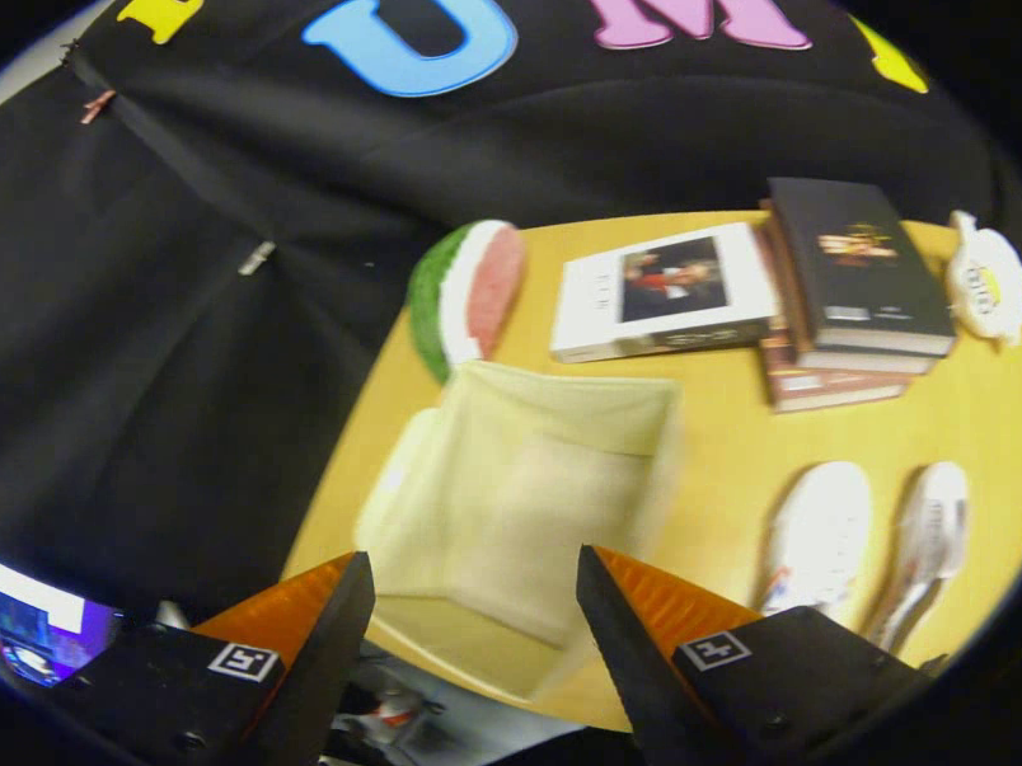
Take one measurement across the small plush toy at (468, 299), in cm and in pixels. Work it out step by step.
Actual size ≈ 14.7 cm
Opposite edges: (412, 278), (506, 314)
Size in the image = √((506 - 412)² + (314 - 278)²) = 101 px
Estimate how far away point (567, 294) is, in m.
0.542
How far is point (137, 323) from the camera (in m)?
0.691
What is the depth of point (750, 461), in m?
0.348
